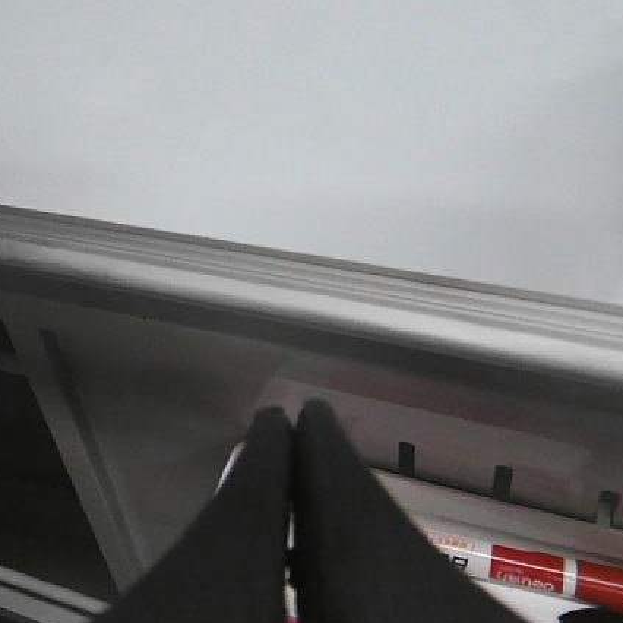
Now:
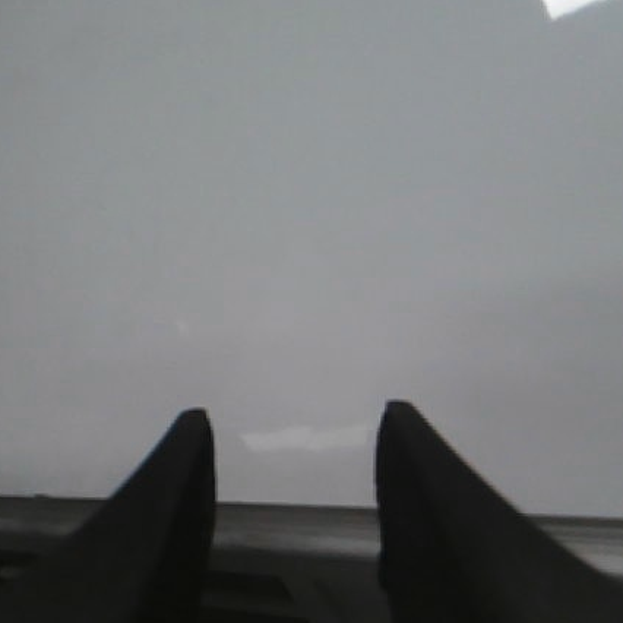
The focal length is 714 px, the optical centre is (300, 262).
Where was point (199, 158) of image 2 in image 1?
out of view
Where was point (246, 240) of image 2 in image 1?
out of view
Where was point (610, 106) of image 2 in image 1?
out of view
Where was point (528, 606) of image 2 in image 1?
on the gripper
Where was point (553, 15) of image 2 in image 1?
out of view
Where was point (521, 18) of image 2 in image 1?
out of view
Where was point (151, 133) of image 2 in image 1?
out of view
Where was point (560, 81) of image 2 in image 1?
out of view
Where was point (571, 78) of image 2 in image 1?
out of view
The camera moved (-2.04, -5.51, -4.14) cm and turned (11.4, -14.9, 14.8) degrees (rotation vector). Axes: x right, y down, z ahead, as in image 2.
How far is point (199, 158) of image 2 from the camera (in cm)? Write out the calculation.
Same point in image 1: out of view, so can't triangulate
Estimated depth ≈ 34.8 cm
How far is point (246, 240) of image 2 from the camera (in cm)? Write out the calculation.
Same point in image 1: out of view, so can't triangulate
Estimated depth ≈ 32.8 cm
